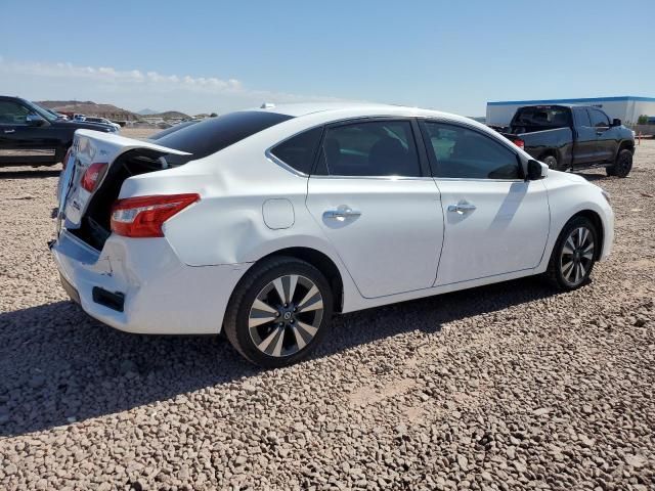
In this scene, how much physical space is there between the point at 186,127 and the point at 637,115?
210 feet

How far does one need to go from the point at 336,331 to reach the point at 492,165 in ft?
6.08

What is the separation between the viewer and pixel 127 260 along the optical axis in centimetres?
304

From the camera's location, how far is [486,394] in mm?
3312

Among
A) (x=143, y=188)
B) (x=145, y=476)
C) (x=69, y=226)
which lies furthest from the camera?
(x=69, y=226)

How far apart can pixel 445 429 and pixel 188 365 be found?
5.42 feet

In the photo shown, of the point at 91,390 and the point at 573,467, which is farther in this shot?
the point at 91,390

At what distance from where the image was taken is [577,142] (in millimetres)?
12648

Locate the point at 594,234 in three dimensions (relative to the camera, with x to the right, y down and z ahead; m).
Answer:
(2.47, -0.10, 5.18)

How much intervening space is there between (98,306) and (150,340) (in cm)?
77

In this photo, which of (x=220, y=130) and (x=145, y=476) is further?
(x=220, y=130)

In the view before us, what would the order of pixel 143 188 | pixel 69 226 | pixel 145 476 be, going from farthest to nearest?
pixel 69 226 > pixel 143 188 > pixel 145 476

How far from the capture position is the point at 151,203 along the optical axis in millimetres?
3000

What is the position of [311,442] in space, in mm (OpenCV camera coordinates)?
(-80, 994, 2818)

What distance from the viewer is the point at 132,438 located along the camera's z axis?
2805 mm

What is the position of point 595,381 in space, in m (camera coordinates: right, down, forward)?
(1.67, 0.85, 3.49)

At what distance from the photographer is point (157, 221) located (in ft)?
9.86

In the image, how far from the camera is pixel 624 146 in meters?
14.4

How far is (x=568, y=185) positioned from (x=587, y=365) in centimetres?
188

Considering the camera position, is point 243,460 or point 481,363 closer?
point 243,460

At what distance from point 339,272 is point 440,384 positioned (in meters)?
0.94

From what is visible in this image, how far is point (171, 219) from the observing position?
303 centimetres

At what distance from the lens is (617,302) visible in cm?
489
